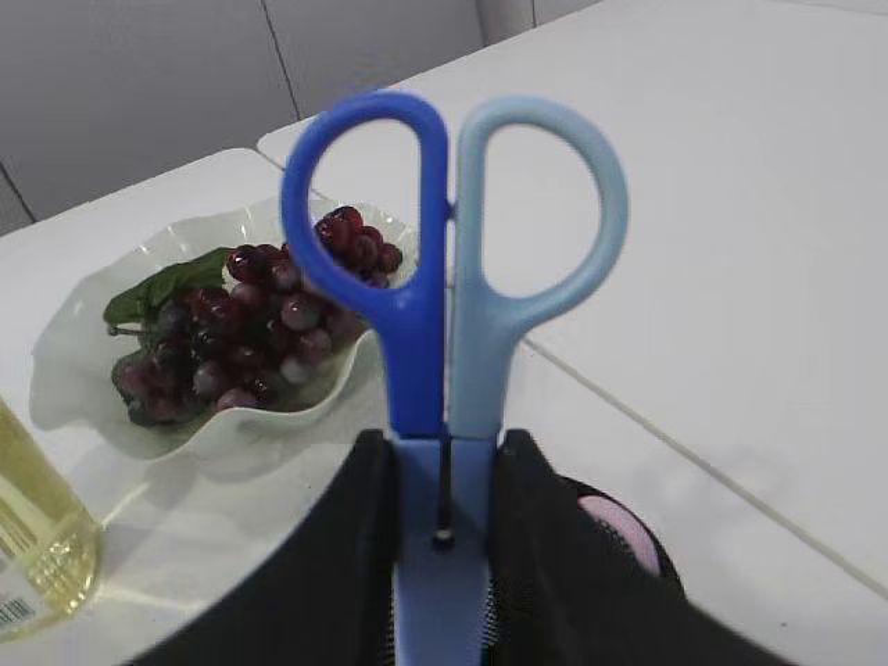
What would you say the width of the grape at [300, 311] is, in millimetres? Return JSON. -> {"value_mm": 18}
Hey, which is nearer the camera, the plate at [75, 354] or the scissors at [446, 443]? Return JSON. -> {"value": "scissors"}
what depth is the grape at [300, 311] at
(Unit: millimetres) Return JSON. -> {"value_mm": 327}
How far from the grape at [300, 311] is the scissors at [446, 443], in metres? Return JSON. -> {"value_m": 0.230}
